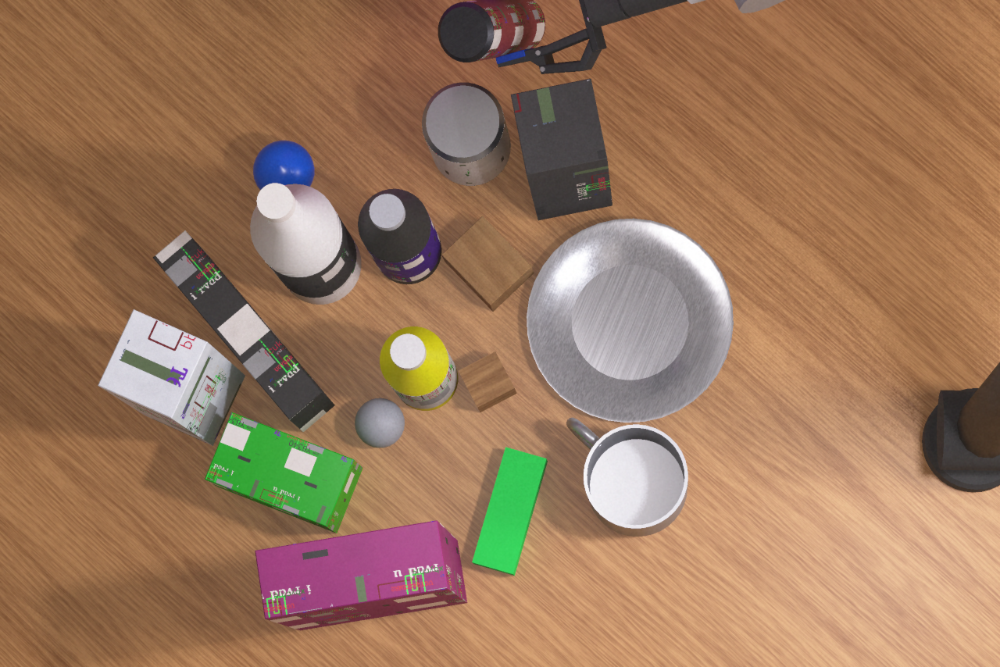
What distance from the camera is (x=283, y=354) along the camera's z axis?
247.4cm

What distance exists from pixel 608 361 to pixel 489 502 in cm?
17.2

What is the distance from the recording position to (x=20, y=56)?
2.631 m

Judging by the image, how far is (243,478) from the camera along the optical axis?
2480 mm

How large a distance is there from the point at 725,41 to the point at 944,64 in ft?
0.670

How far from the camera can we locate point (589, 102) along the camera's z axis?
237.7 centimetres

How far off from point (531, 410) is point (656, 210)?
21.9 cm

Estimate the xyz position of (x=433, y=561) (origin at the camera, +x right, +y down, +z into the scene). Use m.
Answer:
(-0.056, 0.190, 2.312)

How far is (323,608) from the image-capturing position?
7.585 ft

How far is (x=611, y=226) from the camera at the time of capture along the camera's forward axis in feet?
8.379

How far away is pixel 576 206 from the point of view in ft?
8.349

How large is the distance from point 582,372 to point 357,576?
0.344 m

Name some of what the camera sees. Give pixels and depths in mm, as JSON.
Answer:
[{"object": "ball", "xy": [380, 422], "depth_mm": 2511}]

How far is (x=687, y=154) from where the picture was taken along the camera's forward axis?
8.454 ft

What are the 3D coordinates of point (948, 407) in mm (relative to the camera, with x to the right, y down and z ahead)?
(387, 64, 2402)
